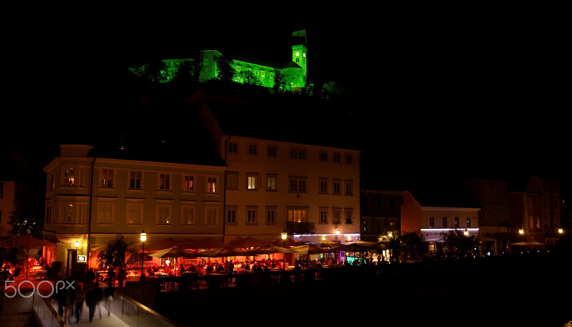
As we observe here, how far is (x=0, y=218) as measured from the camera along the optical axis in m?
52.1

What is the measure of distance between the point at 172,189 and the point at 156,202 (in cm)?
163

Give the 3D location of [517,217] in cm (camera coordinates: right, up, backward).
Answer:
(3145, -732, -6722)

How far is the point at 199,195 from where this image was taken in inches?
1587

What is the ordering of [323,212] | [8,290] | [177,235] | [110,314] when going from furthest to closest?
[323,212] > [177,235] > [8,290] > [110,314]

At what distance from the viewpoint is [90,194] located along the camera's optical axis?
117 feet

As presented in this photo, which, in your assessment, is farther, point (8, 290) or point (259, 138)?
point (259, 138)

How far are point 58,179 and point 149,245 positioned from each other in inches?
379

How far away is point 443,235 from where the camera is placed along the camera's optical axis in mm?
52971

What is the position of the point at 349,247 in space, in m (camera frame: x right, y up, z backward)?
(4.83, -6.39, -37.34)

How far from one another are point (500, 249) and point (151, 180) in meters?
46.4

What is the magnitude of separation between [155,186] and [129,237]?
4.40m

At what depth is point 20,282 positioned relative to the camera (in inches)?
1200

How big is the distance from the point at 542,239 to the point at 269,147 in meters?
47.2

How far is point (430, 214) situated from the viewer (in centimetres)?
5604

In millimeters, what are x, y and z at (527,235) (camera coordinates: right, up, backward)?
(32670, -9815, -67089)

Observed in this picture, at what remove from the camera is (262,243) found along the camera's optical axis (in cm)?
3459

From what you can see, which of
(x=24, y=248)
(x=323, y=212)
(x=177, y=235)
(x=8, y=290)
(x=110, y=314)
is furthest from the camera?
(x=323, y=212)

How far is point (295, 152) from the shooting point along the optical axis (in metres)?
46.1

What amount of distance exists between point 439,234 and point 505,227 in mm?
15155

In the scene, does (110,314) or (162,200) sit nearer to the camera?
(110,314)

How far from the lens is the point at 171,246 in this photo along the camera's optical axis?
33.0 meters
